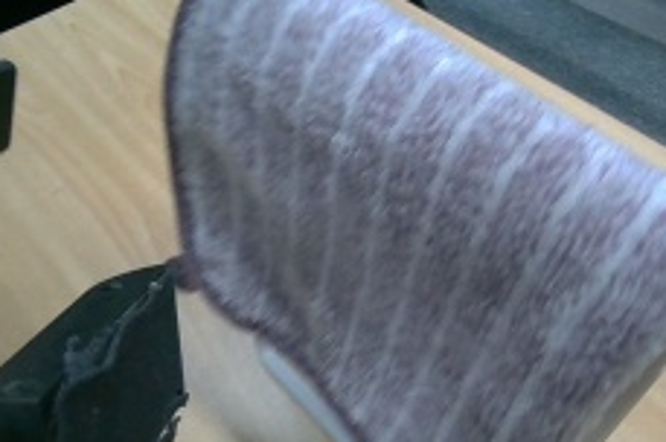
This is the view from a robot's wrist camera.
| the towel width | 0.145 m |
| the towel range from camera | 0.142 m |
